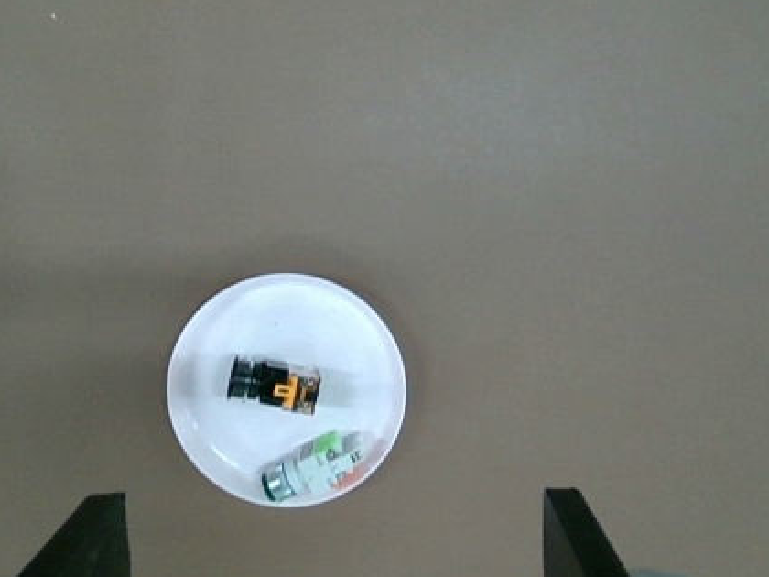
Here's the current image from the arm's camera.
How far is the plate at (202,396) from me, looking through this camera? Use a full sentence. The camera sees the plate at (202,396) at a depth of 55.6 cm.
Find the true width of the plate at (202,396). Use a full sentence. The plate at (202,396) is approximately 18.4 cm in width.
